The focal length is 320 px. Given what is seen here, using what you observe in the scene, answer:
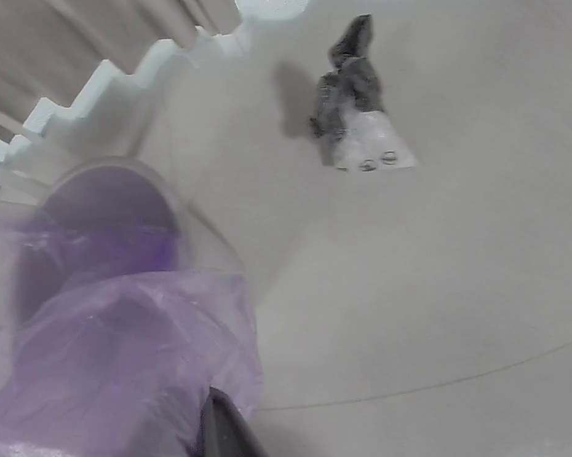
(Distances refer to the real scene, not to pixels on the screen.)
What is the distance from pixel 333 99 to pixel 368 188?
137 millimetres

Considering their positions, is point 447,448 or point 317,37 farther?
point 317,37

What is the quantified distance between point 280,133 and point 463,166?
0.278 m

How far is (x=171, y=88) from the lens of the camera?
59.5 cm

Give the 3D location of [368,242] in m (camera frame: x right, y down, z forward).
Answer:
(0.112, 0.019, 0.441)

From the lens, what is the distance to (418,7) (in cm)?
52.7

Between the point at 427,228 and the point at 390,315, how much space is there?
0.123 metres

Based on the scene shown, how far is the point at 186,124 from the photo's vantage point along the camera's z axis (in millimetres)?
559

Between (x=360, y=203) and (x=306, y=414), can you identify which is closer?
(x=306, y=414)

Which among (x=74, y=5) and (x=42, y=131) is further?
(x=42, y=131)

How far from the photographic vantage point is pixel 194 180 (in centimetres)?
52.2

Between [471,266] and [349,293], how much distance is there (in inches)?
6.45

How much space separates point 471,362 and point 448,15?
0.559 m

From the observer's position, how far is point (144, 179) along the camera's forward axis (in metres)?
0.258

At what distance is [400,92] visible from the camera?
49.0 cm

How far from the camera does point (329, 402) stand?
394 mm

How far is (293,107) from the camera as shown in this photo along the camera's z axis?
521 millimetres

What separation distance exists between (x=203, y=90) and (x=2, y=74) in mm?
536

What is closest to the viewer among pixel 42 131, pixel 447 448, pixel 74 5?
pixel 447 448

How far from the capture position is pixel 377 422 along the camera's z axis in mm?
377

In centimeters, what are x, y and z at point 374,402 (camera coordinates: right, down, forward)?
(12.2, 21.7, 38.5)

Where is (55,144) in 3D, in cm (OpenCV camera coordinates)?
(-56.4, -21.8, 63.9)

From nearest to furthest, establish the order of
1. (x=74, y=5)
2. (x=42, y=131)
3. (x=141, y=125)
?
(x=74, y=5)
(x=141, y=125)
(x=42, y=131)
